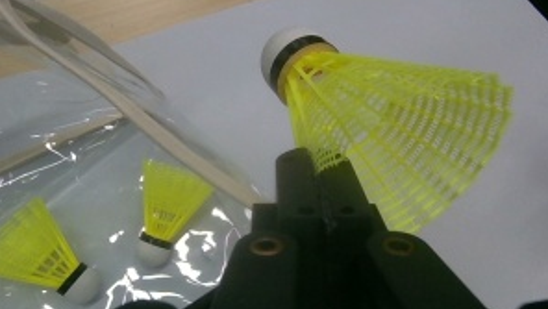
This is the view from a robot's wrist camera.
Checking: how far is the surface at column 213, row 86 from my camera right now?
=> 40.6 cm.
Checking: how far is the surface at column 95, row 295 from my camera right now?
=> 30.0 cm.
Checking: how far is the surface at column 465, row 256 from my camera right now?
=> 39.8 cm.
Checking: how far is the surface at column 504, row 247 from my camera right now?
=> 41.3 cm.
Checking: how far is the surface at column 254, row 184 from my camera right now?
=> 37.5 cm.
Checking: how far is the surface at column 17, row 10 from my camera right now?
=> 19.9 cm.
